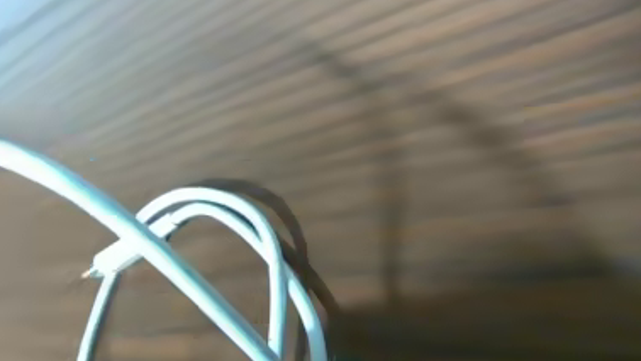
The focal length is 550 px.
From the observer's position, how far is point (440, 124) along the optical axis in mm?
101

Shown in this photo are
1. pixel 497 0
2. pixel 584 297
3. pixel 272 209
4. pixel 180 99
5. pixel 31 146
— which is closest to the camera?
pixel 584 297

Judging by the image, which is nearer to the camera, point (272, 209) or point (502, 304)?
point (502, 304)

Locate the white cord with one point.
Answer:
(214, 300)

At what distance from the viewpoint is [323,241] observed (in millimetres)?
110

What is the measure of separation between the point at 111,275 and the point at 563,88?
12.3cm

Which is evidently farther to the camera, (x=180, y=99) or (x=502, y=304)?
(x=180, y=99)

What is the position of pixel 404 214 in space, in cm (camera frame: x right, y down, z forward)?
(1.5, 0.6, 10.0)

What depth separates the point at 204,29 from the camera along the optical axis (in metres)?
0.16

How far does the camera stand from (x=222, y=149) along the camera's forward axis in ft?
0.45

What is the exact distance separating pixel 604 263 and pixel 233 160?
8.6 cm

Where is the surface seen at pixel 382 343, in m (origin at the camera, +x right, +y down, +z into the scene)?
(0.011, 0.028, 0.095)

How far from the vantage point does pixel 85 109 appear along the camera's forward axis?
0.19 metres

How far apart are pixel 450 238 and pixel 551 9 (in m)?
0.04

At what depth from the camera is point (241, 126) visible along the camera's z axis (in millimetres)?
137

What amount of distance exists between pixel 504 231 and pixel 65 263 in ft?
0.46

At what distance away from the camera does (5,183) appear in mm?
222

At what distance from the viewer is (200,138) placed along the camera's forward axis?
146 millimetres
